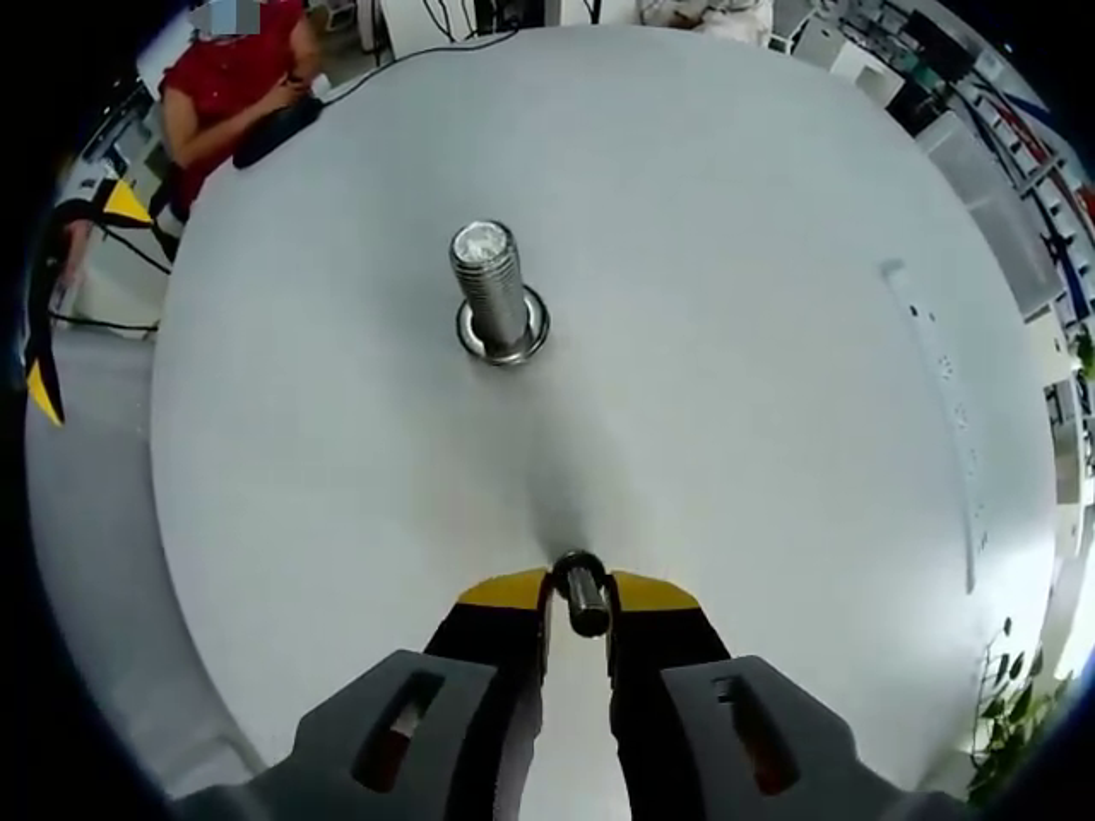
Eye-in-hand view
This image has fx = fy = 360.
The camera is 0.15 m above the tabletop.
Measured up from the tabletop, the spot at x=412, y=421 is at 0.00 m.
